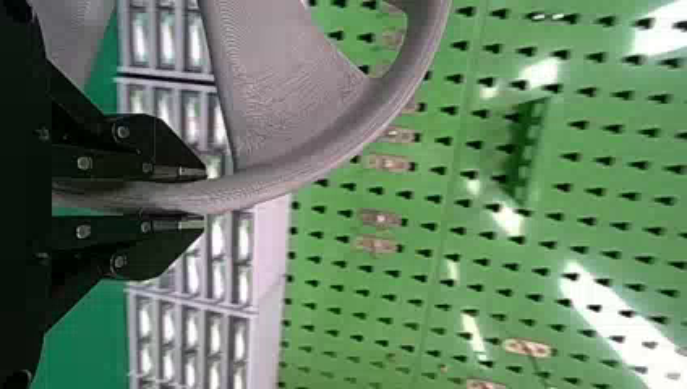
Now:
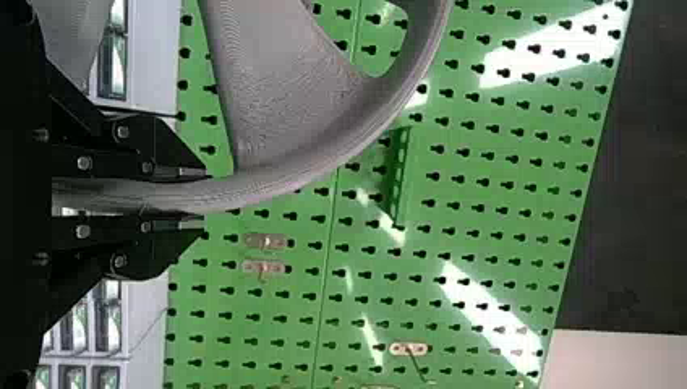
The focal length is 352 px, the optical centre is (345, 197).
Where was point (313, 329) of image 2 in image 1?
[422, 312]
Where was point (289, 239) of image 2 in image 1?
[402, 217]
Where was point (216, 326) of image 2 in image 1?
[328, 296]
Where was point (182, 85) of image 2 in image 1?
hidden
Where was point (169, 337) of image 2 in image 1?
[286, 301]
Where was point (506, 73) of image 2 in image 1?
[685, 27]
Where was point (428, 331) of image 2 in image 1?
[553, 332]
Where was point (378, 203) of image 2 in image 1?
[501, 185]
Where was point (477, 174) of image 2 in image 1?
[632, 155]
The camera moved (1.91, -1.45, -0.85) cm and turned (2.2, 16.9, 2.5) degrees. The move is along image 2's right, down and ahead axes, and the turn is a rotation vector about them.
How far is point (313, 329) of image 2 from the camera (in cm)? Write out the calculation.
In image 1: (422, 312)
Lens distortion: small
With the camera's turn undone = (422, 312) rotated by (-2.2, -16.9, -2.5) degrees = (322, 323)
Shift in x = 322 - 313 = 9 px, too small to triangulate
Estimated depth ≈ 66.4 cm
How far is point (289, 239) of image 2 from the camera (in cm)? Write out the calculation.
In image 1: (402, 217)
Lens distortion: small
With the camera's turn undone = (402, 217) rotated by (-2.2, -16.9, -2.5) degrees = (299, 230)
Shift in x = 299 - 289 = 10 px
Pixels from centre = 299 - 345 = -46 px
Depth = (focal length · move right - pixels from centre · move ahead) / shift = (352 · 1.91 - (-46) · (-0.85)) / 10 = (672.32 - 39.1) / 10 = 633.22 / 10 = 63.3 cm
